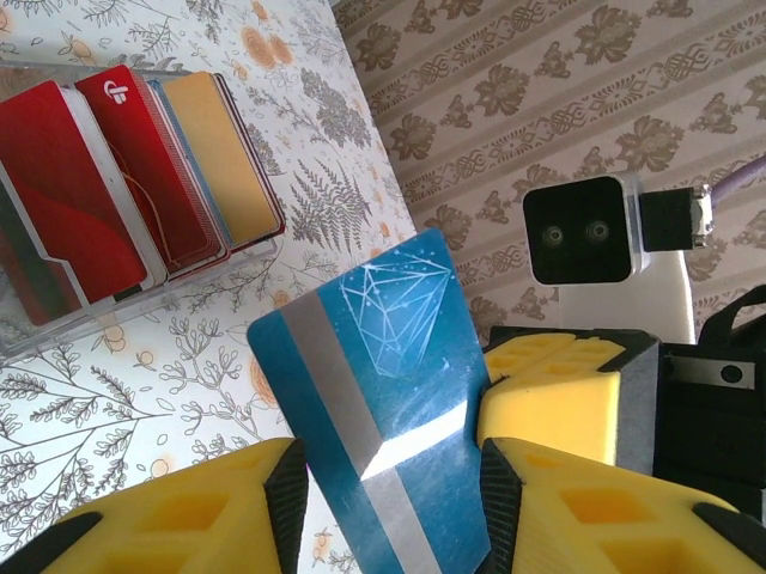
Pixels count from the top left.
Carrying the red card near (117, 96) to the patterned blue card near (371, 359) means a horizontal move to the right in the frame.
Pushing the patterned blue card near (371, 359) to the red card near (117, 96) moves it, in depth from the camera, farther
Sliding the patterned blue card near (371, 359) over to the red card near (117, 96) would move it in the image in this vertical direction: up.
